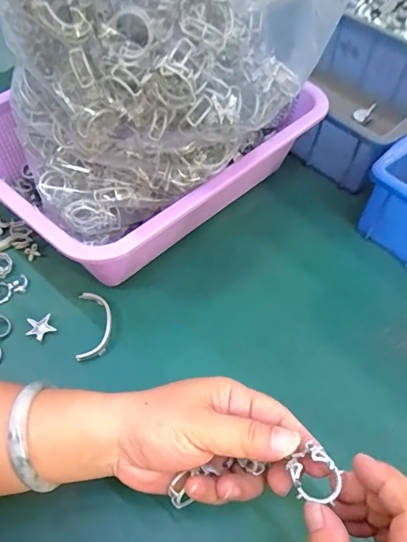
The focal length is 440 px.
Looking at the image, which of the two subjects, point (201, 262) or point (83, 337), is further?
point (201, 262)

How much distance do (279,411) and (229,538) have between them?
0.333 feet

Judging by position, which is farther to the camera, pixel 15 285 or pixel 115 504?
pixel 15 285

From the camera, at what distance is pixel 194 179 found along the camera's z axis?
362 millimetres

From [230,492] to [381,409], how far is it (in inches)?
6.68

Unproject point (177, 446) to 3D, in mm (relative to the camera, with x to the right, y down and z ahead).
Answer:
(-14, 94, 222)

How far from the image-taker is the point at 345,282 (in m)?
0.417

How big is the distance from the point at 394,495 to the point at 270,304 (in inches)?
8.76

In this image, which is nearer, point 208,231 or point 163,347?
point 163,347

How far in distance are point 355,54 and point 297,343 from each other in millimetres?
392

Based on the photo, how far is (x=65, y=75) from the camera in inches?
11.64

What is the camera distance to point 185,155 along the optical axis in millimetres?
342

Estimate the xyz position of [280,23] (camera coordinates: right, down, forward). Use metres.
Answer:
(0.109, -0.348, 0.699)

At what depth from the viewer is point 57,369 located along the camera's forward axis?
1.105 feet

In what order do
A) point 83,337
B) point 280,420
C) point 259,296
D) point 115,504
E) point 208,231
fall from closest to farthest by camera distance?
point 280,420, point 115,504, point 83,337, point 259,296, point 208,231

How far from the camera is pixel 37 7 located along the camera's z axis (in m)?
0.254

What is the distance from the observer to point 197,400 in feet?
0.787

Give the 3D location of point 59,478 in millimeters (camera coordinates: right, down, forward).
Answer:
(-88, 127, 248)

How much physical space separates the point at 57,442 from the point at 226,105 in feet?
0.757

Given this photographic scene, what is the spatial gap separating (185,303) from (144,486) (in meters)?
0.180

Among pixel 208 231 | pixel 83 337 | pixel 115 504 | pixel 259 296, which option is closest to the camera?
pixel 115 504

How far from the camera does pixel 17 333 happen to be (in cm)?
35.5

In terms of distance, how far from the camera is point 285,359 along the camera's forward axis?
367 millimetres
